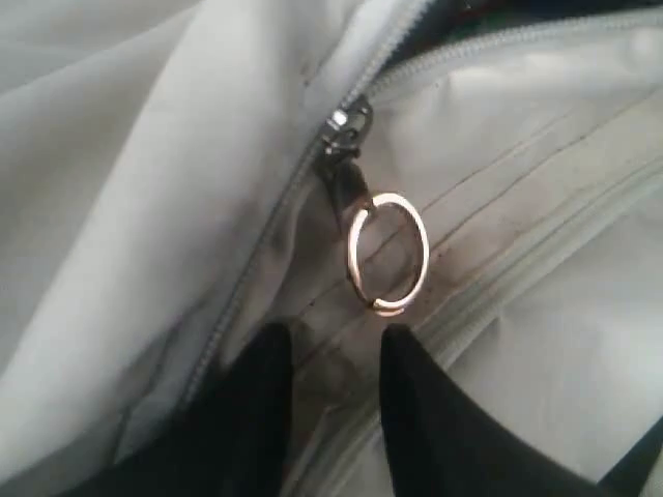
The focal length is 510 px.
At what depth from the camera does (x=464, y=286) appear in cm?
14.4

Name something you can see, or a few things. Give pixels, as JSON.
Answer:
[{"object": "copper-coloured ring", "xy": [388, 254]}, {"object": "grey slider", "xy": [347, 128]}]

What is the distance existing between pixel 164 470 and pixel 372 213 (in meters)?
0.08

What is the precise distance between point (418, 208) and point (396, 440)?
2.63 inches

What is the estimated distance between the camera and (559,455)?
146 millimetres

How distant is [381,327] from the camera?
133mm

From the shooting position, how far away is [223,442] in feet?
0.23

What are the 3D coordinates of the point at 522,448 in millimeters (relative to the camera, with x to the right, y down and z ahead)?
(26, 30, 70)

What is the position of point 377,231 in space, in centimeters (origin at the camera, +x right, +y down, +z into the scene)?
(1.3, 0.2, 13.7)

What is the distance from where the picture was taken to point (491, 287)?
14.5 cm

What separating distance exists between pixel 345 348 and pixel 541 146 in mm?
89

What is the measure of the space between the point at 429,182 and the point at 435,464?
9.1 centimetres

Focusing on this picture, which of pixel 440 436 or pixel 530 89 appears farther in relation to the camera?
pixel 530 89

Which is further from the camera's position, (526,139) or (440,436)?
(526,139)

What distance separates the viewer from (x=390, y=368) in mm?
102

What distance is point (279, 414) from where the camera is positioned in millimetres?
98

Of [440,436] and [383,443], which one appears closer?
[440,436]

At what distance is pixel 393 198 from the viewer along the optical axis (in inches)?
5.21
